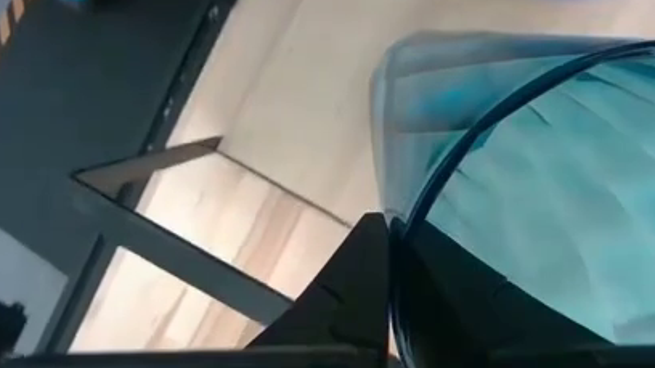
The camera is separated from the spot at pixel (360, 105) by 27.6 centimetres.
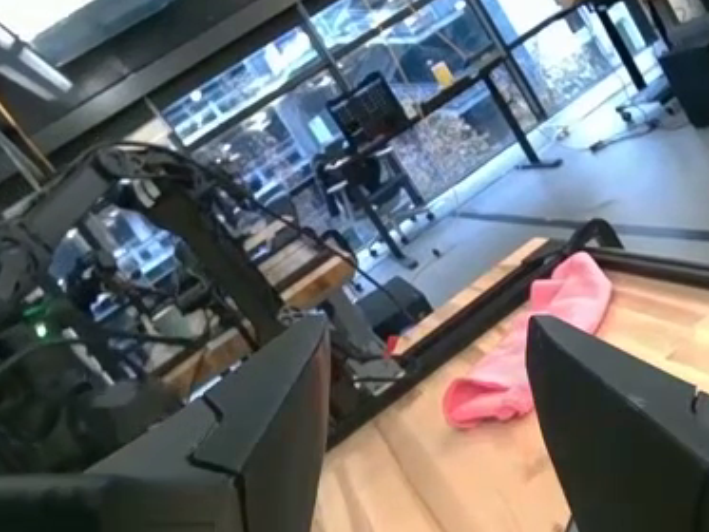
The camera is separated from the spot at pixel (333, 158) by 462.1 centimetres.
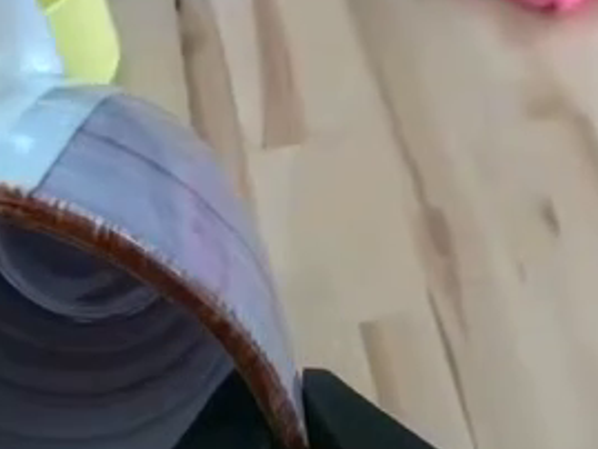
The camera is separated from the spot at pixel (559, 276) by 43.8 centimetres.
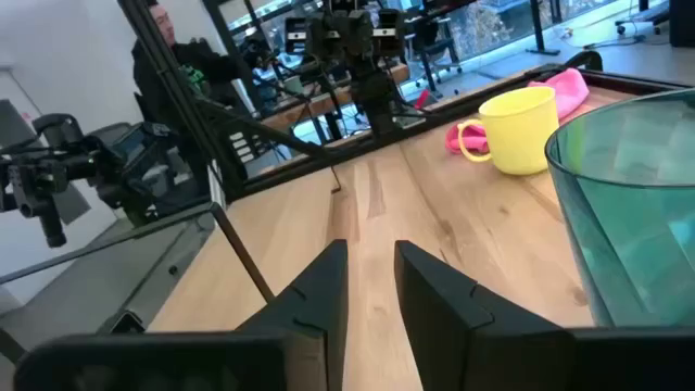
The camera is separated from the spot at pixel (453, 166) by 54.9 centimetres.
